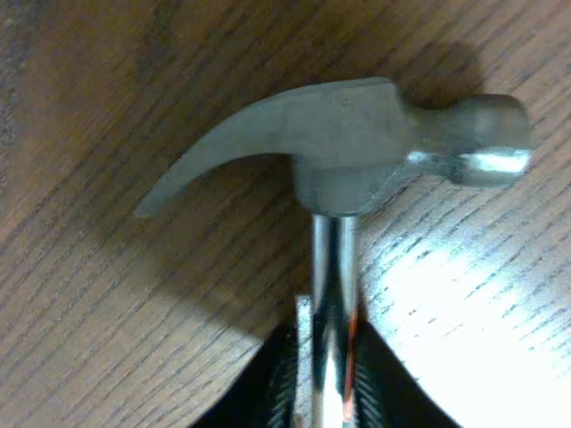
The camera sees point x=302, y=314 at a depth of 9.3 cm.
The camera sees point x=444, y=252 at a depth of 8.4 cm.
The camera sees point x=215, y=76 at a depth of 7.4 cm.
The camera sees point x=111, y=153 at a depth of 8.2 cm.
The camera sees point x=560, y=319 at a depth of 8.8 cm.
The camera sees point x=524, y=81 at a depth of 6.9 cm.
